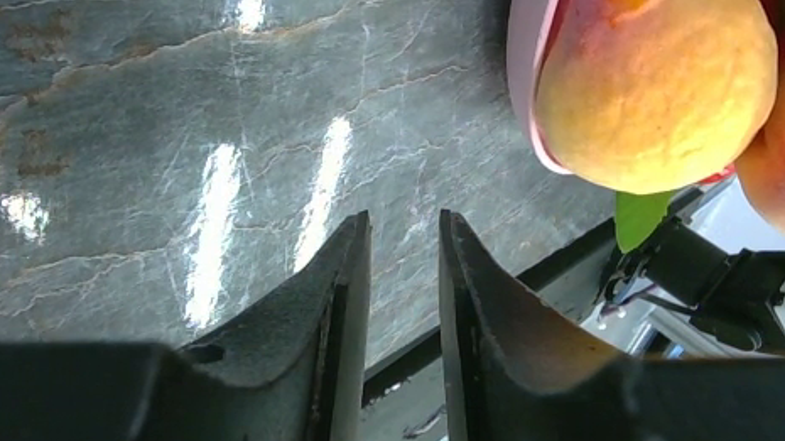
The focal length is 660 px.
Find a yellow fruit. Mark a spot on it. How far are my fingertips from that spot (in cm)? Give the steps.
Where the fingertips would meet: at (402, 227), depth: about 14.9 cm
Yellow fruit: at (657, 81), depth: about 18.4 cm
Forward = object depth - fingertip depth = 18.4 - 14.9 = 3.5 cm
Right of the fingertips: about 7.1 cm
Down from the fingertips: about -3.6 cm
Straight-line distance = sqrt(forward^2 + right^2 + down^2) = sqrt(3.5^2 + 7.1^2 + (-3.6)^2) = 8.7 cm
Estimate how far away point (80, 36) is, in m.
0.120
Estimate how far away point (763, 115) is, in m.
0.196
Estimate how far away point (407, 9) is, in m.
0.184
